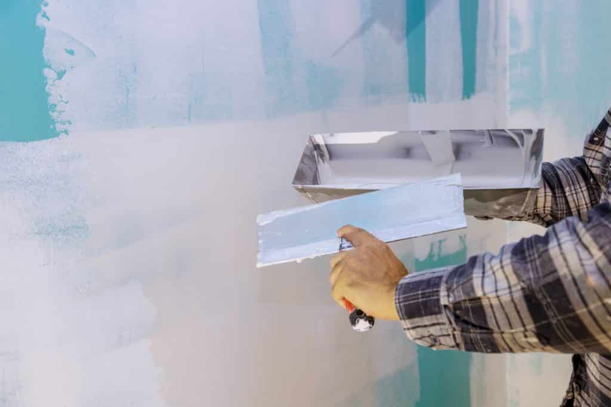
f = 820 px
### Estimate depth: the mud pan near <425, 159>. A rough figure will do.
129 cm

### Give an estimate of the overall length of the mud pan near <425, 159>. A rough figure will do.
38 cm

